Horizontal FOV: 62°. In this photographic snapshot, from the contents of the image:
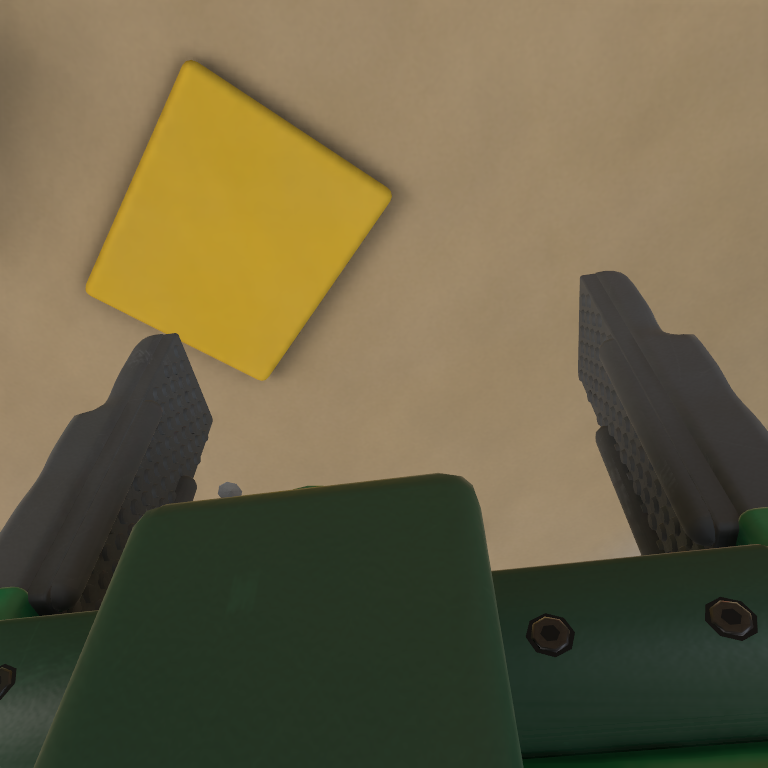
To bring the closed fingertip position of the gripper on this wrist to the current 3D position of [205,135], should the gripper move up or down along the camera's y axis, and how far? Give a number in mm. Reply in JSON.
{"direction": "up", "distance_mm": 75}

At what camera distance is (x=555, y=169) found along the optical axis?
0.228 meters

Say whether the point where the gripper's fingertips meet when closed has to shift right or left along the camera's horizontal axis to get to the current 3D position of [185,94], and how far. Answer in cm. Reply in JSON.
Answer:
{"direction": "left", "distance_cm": 6.3}

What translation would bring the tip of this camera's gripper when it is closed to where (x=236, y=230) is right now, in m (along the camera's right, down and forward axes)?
(-0.053, -0.048, 0.076)

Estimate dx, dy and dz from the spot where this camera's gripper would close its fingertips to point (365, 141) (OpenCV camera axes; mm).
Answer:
(-6, -76, 64)

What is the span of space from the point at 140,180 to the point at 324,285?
74 mm

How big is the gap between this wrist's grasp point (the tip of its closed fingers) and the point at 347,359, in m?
0.119

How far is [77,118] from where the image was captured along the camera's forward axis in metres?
0.217

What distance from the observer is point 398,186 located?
0.231 m

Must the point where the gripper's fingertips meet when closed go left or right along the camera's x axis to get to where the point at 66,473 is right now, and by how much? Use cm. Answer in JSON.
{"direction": "left", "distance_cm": 5.7}

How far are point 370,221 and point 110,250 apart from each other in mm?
97

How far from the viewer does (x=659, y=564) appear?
70 millimetres

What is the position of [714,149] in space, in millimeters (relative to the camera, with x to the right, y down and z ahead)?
(115, -82, 224)

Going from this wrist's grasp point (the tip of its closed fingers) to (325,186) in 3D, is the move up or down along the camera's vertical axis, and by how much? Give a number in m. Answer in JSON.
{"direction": "up", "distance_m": 0.061}

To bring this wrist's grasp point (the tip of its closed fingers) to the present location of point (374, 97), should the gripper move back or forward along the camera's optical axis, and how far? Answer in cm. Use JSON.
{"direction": "forward", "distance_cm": 5.6}

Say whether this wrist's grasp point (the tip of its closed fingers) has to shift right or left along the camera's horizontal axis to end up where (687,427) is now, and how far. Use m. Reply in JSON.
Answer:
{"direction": "right", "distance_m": 0.048}

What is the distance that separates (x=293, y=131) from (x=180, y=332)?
9.4 centimetres

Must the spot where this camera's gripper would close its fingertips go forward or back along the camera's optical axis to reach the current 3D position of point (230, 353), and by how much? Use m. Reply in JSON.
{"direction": "forward", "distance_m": 0.107}

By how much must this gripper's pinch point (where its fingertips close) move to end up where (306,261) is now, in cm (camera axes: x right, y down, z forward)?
(-2.9, -3.8, 8.3)

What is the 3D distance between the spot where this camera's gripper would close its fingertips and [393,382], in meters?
0.125
